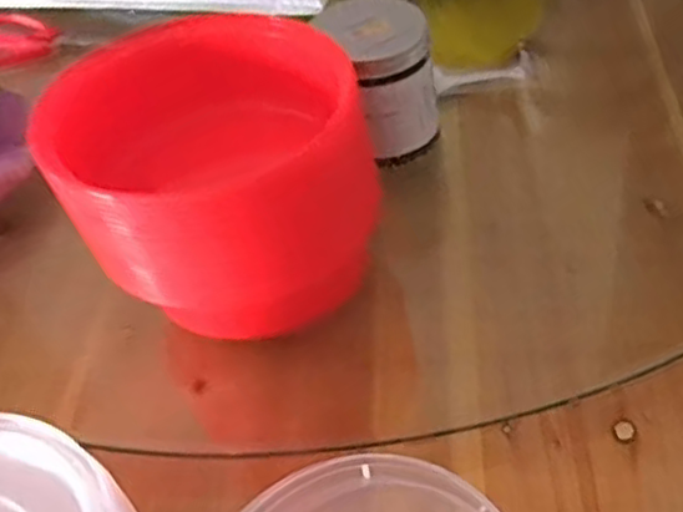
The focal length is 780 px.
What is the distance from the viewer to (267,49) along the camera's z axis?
0.501 metres

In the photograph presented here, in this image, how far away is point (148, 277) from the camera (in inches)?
18.70

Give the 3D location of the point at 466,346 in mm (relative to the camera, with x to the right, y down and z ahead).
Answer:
(83, 60, 507)

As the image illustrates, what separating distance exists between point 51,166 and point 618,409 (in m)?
0.337

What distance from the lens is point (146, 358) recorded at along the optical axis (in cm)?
56.1

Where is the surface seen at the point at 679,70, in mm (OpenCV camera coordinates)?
(307, -171, 688)

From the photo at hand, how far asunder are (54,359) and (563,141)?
407 millimetres

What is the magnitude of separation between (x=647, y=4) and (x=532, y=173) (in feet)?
0.973

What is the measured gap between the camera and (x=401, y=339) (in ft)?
1.719

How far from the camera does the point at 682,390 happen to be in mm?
447

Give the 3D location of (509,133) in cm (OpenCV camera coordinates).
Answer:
(13.9, -10.0, 64.5)

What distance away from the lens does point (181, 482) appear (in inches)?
19.04

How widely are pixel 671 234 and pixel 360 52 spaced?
253 mm

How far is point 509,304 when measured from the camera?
52.8cm

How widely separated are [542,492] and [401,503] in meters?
0.144

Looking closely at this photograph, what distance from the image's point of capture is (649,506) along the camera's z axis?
39.8 centimetres

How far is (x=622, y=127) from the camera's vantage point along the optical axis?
63.4 cm

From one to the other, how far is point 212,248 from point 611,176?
1.046ft
